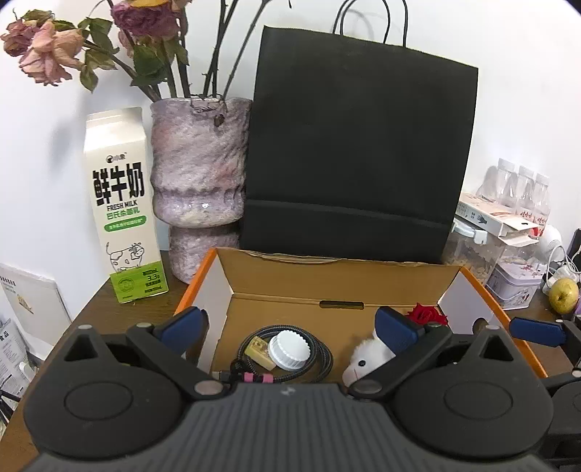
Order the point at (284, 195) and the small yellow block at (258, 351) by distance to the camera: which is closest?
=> small yellow block at (258, 351)
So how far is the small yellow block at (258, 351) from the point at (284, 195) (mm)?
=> 163
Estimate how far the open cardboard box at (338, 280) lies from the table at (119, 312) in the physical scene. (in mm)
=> 274
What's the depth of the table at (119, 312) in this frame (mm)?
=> 280
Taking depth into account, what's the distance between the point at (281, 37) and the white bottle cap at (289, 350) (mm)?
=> 310
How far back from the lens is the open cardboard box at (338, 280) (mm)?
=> 319
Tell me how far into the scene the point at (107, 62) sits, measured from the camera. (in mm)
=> 187
